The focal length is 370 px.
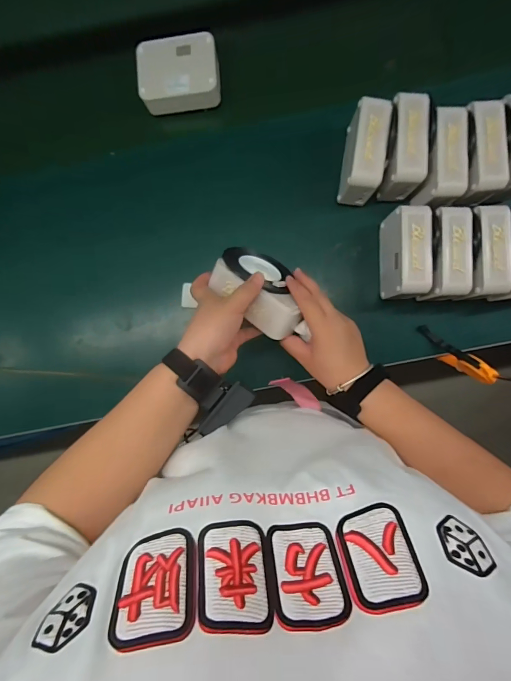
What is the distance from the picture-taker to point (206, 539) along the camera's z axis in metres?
0.213

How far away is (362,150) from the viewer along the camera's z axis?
0.521 meters

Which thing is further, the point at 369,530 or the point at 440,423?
the point at 440,423

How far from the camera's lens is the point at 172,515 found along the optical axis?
0.747 ft

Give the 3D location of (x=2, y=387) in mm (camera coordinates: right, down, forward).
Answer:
(-555, 102, 812)

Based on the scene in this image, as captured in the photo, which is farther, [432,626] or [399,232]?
[399,232]

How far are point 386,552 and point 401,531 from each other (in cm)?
1.7

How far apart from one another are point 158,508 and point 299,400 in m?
0.273

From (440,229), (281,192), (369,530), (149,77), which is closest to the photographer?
(369,530)

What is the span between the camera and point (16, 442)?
3.539 feet

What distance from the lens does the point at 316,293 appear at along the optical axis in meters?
0.459

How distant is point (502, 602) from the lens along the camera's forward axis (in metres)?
0.188

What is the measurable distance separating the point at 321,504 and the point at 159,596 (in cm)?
10.8

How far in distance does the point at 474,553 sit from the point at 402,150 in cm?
50.3

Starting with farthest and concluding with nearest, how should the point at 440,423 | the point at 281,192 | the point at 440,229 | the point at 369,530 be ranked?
the point at 281,192 > the point at 440,229 > the point at 440,423 > the point at 369,530

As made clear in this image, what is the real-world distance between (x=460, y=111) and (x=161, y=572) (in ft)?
2.104

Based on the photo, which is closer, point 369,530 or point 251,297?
point 369,530

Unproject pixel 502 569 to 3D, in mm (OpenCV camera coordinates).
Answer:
(137, 127, 205)

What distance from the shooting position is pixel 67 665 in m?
0.171

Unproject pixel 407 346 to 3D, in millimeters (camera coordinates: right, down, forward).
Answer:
(255, 10, 621)

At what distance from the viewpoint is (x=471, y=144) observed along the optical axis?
1.699 ft

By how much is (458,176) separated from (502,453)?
133.3 centimetres

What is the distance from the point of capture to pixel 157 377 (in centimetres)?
37.7
